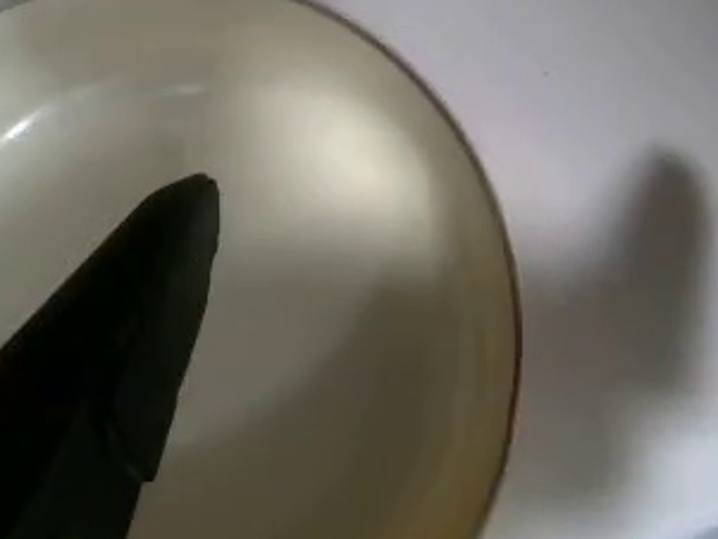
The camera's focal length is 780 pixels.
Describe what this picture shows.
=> A dark gripper finger reaches over a shiny, cream-coloured round dish with a thin brown rim, which sits on a pale surface with shadows on it.
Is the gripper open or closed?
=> Can't tell; it's only partly in view
What's the depth of the spot at pixel (487, 473) in this frame?
=> 16.3 centimeters
How far does the camera sit from the plate at (275, 106)?
=> 16.5 centimeters
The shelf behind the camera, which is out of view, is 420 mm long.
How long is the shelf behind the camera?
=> The shelf is 420 mm long.
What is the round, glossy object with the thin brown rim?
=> A plate or shallow bowl
